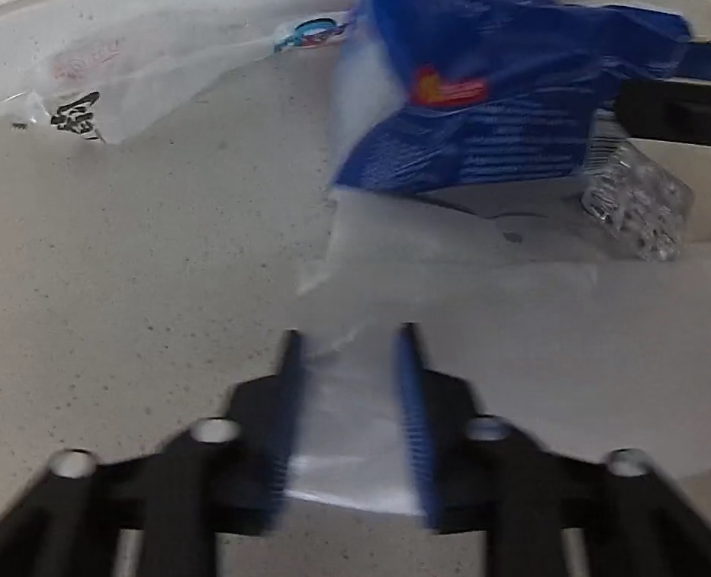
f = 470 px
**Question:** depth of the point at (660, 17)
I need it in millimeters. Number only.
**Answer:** 126

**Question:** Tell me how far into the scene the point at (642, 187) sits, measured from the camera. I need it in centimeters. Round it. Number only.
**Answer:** 17

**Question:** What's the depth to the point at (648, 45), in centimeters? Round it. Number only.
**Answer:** 13

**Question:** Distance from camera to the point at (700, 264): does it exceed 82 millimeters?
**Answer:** Yes.

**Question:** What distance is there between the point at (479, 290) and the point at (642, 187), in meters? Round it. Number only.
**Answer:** 0.09

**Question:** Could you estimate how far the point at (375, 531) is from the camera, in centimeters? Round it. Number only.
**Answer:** 12

